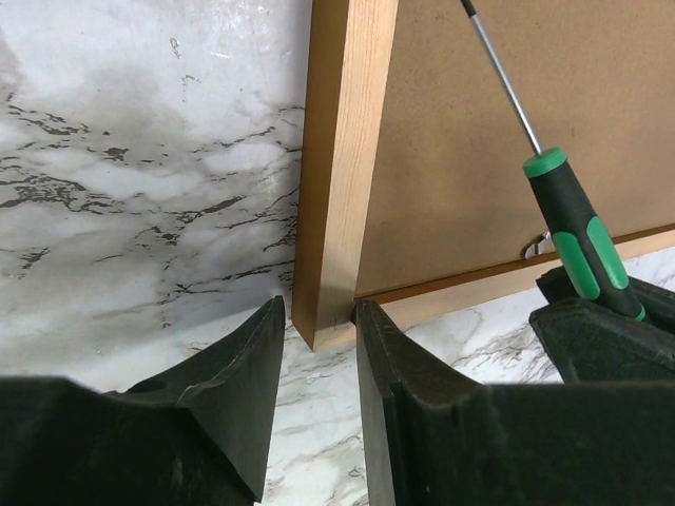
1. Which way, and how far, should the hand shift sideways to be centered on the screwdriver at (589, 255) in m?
right by 0.068 m
